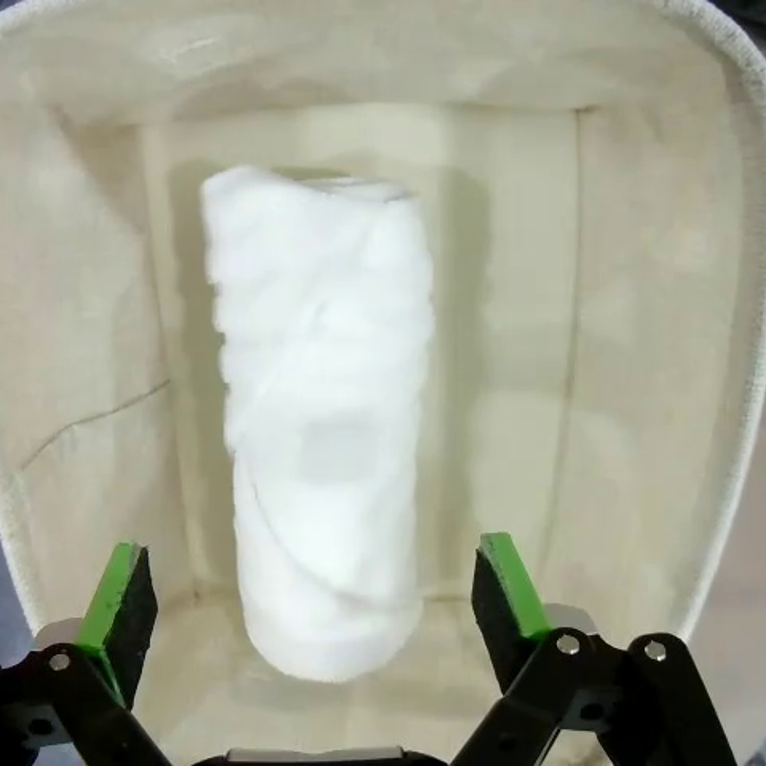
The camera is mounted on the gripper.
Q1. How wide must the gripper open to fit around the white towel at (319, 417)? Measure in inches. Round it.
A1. 3 inches

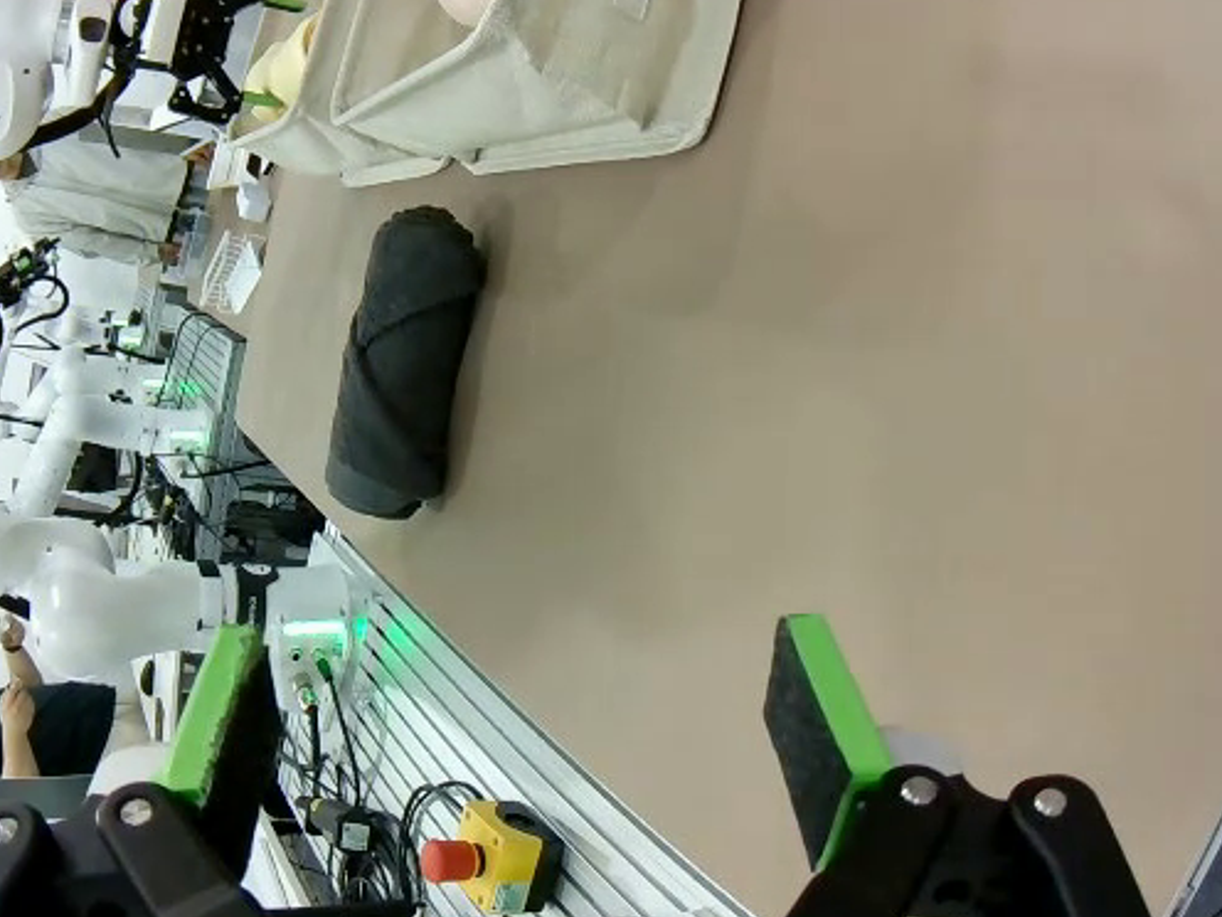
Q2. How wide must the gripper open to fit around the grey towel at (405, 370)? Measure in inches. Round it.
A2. 3 inches

